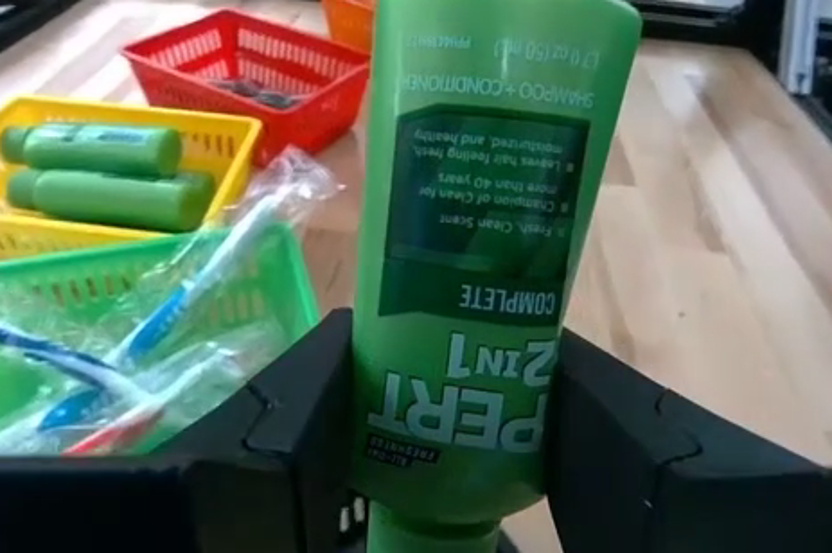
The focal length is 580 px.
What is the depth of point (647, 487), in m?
0.060
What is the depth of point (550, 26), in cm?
7.2
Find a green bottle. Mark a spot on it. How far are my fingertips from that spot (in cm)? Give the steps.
Where the fingertips would meet: at (436, 352), depth ≈ 11.0 cm
Green bottle: at (478, 207), depth ≈ 7.6 cm
Ahead = object depth − fingertip depth = 7.6 − 11.0 = -3.4 cm
Right of the fingertips ≈ 0.3 cm
Down from the fingertips ≈ -2.5 cm
Straight-line distance = √(ahead² + right² + down²) = √((-3.4)² + 0.3² + (-2.5)²) = 4.2 cm
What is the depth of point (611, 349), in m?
0.316
